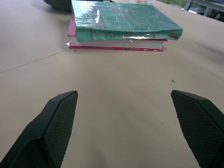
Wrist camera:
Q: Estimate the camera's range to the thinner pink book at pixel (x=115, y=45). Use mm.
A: about 290 mm
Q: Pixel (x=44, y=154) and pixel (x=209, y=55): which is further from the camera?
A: pixel (x=209, y=55)
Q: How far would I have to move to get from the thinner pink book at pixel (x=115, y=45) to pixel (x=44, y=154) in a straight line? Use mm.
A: about 261 mm
